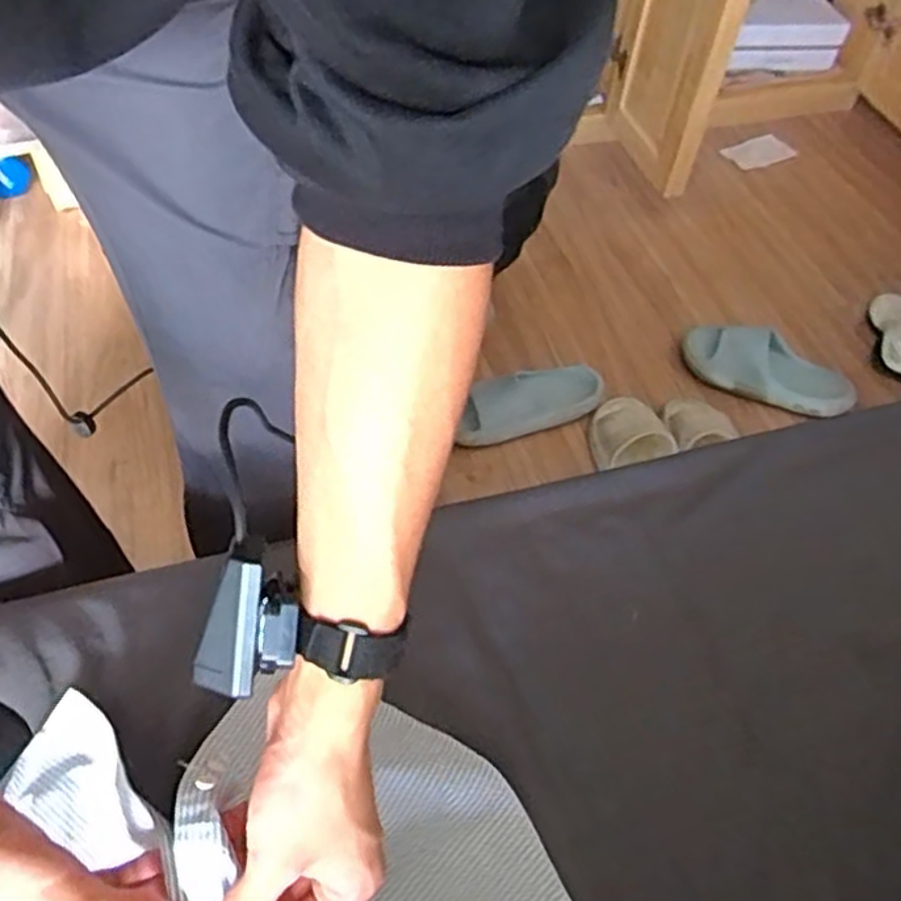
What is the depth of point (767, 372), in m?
1.312
